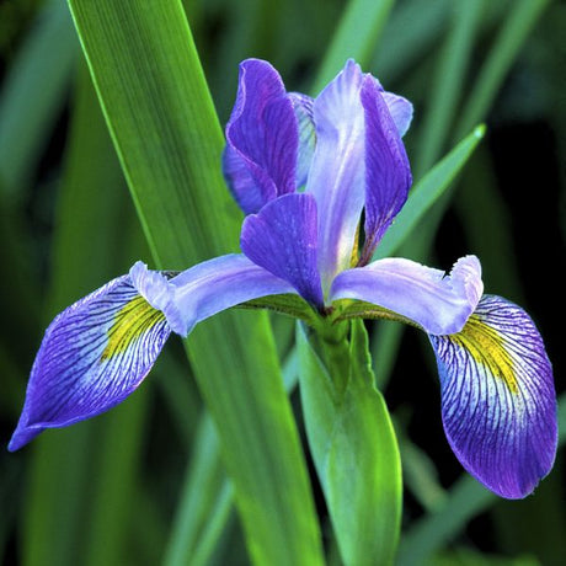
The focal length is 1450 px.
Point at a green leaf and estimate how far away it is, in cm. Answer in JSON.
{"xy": [428, 193], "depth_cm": 22.7}
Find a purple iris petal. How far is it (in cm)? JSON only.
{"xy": [338, 169], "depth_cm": 21.8}
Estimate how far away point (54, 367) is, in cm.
20.0
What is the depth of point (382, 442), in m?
0.215
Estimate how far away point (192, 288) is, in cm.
20.1
